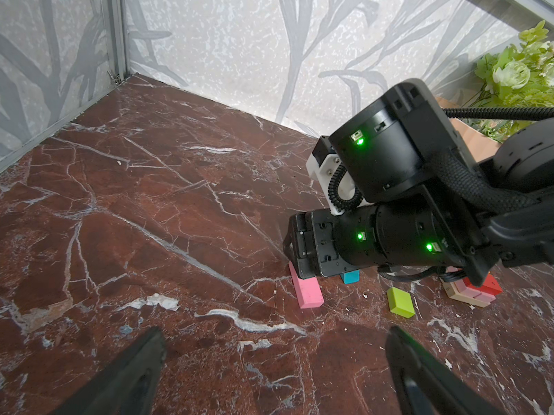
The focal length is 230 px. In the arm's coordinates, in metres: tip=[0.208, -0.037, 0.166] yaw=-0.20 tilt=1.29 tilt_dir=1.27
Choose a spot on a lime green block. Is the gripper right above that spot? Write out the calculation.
Lime green block: pixel (399, 298)
Where the gripper would land: (208, 408)
Error right in the picture ≈ 0.246 m
Error up in the picture ≈ 0.121 m
Picture right, in the arm's axes = (cos(yaw), sin(yaw)) = (cos(-0.20), sin(-0.20)) = (0.980, -0.199)
Picture up, in the arm's axes = (-sin(yaw), cos(yaw)) = (0.199, 0.980)
Move = error right × picture right + error up × picture up = 0.246 × (0.980, -0.199) + 0.121 × (0.199, 0.980) = (0.265, 0.070) m
Target = tip + move = (0.208, -0.037) + (0.265, 0.070) = (0.473, 0.033) m
Distance to move = √(0.265² + 0.070²) = 0.274 m
Lined up (within 0.02 m)? 0.274 ≥ 0.02, so no
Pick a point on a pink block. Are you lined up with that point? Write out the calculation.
Pink block: pixel (307, 288)
Where the gripper would land: (208, 408)
Error right in the picture ≈ 0.099 m
Error up in the picture ≈ 0.112 m
Picture right, in the arm's axes = (cos(yaw), sin(yaw)) = (cos(-0.20), sin(-0.20)) = (0.980, -0.199)
Picture up, in the arm's axes = (-sin(yaw), cos(yaw)) = (0.199, 0.980)
Move = error right × picture right + error up × picture up = 0.099 × (0.980, -0.199) + 0.112 × (0.199, 0.980) = (0.119, 0.090) m
Target = tip + move = (0.208, -0.037) + (0.119, 0.090) = (0.327, 0.053) m
Distance to move = √(0.119² + 0.090²) = 0.149 m
Lined up (within 0.02 m)? 0.149 ≥ 0.02, so no
